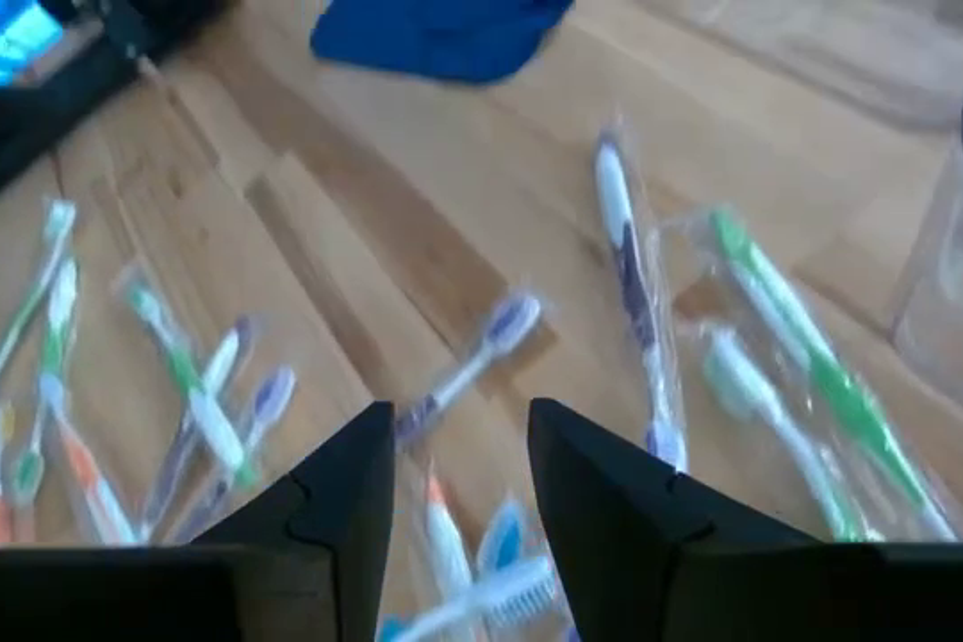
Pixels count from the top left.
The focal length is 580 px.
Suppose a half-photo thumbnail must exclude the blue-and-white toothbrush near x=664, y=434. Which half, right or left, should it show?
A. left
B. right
A
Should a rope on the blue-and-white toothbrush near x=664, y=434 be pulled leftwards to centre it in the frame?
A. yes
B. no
A
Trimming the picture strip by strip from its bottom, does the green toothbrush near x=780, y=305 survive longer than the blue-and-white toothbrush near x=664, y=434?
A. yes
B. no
A
